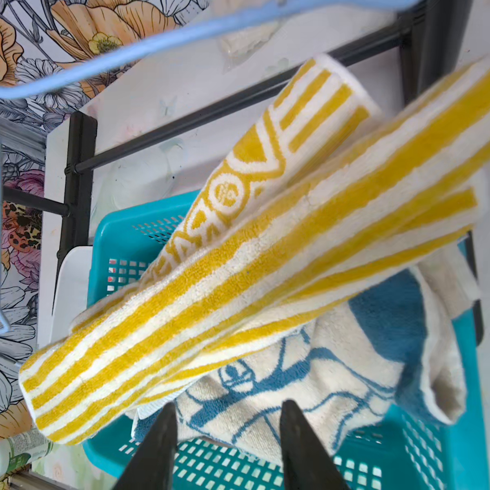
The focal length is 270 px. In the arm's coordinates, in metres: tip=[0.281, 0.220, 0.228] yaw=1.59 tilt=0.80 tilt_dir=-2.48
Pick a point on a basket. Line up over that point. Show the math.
Basket: at (407, 455)
Spot straight below the gripper: (321, 352)
Offset right in the image ~ 0.050 m
Offset up in the image ~ -0.077 m
Image right, in the arm's axes = (cos(yaw), sin(yaw)) = (cos(1.59), sin(1.59)) = (-0.019, 1.000)
Image up, in the arm's axes = (-sin(yaw), cos(yaw)) = (-1.000, -0.019)
Move = offset right * image right + offset up * image up = 0.050 * (-0.019, 1.000) + (-0.077) * (-1.000, -0.019) = (0.076, 0.051) m
Target = tip + move = (0.281, 0.220) + (0.076, 0.051) = (0.357, 0.271) m
Distance to move = sqrt(0.076**2 + 0.051**2) = 0.092 m
Already lined up (within 0.02 m)? 0.092 >= 0.02, so no
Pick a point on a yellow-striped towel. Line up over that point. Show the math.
Yellow-striped towel: at (383, 203)
Spot straight below the gripper: (321, 352)
Offset right in the image ~ 0.049 m
Offset up in the image ~ 0.080 m
Image right, in the arm's axes = (cos(yaw), sin(yaw)) = (cos(1.59), sin(1.59)) = (-0.019, 1.000)
Image up, in the arm's axes = (-sin(yaw), cos(yaw)) = (-1.000, -0.019)
Move = offset right * image right + offset up * image up = 0.049 * (-0.019, 1.000) + 0.080 * (-1.000, -0.019) = (-0.081, 0.047) m
Target = tip + move = (0.281, 0.220) + (-0.081, 0.047) = (0.200, 0.267) m
Distance to move = sqrt((-0.081)**2 + 0.047**2) = 0.094 m
Already lined up (within 0.02 m)? 0.094 >= 0.02, so no
